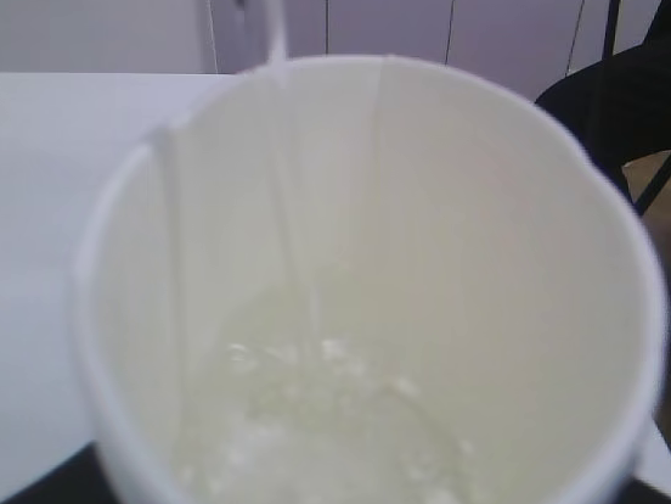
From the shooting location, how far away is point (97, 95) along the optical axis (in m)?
0.476

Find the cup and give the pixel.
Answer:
(372, 314)

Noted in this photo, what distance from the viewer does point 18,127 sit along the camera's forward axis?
425 millimetres

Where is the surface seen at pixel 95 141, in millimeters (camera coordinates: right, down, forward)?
(-168, -77, 416)

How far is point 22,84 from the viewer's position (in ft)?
1.610

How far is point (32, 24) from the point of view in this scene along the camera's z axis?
0.776 m

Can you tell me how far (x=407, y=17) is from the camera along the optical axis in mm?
1710

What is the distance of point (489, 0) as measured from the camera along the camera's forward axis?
5.487 ft

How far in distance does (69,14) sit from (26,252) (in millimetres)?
671

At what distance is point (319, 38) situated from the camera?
1751 millimetres

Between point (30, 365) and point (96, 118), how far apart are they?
249mm

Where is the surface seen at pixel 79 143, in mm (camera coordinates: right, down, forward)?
(-178, -76, 413)

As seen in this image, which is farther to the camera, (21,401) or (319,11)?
(319,11)

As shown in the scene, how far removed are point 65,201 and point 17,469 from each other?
185mm

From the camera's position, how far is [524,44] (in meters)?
1.741

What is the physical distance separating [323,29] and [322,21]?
0.93 inches
